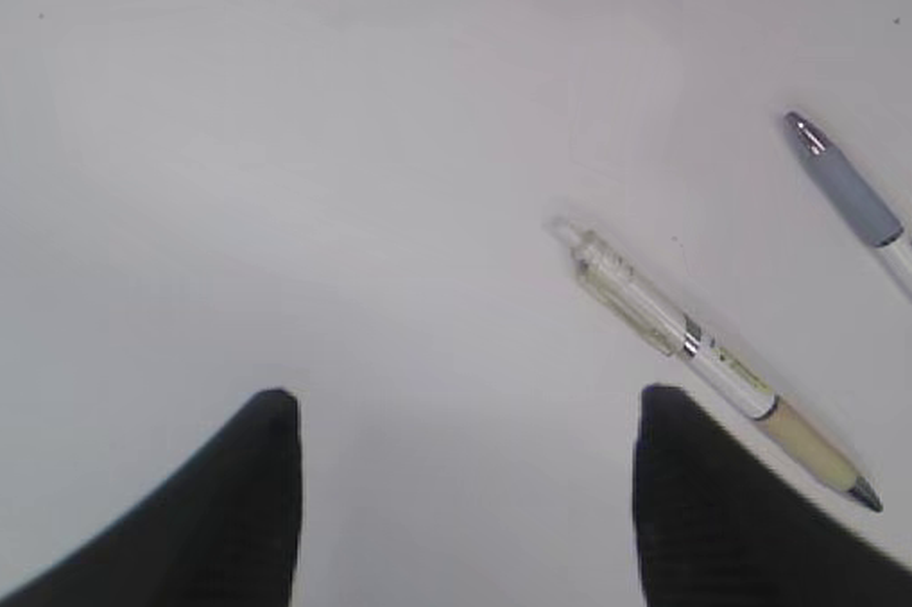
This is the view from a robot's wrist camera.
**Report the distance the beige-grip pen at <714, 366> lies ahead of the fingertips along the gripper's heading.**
15.3 centimeters

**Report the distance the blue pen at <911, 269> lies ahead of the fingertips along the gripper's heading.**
18.1 centimeters

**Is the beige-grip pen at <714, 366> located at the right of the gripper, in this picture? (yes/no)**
yes

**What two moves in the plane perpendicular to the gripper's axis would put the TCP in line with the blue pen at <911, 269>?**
right by 15.5 centimeters / down by 5.4 centimeters

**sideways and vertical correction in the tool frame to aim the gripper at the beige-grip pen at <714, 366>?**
right by 8.2 centimeters / down by 7.6 centimeters

